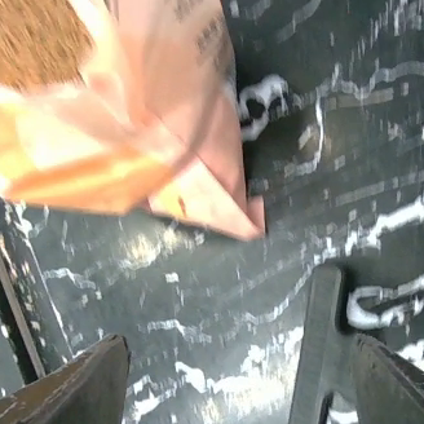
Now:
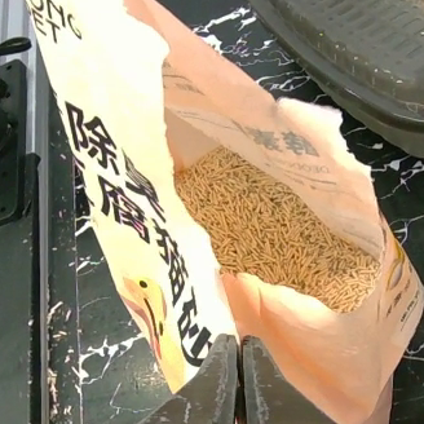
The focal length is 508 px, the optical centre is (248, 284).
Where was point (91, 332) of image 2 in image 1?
hidden
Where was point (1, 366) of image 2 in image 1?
out of view
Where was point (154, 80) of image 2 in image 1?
out of view
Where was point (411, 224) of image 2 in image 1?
out of view
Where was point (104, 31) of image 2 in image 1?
out of view
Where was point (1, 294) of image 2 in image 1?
out of view
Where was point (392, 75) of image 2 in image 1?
out of view
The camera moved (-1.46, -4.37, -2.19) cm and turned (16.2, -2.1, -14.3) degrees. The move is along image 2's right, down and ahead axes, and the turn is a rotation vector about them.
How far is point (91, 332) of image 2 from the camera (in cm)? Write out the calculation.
In image 1: hidden, so can't triangulate
Depth ≈ 39.4 cm
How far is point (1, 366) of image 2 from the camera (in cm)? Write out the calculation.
In image 1: out of view, so can't triangulate
Depth ≈ 40.7 cm
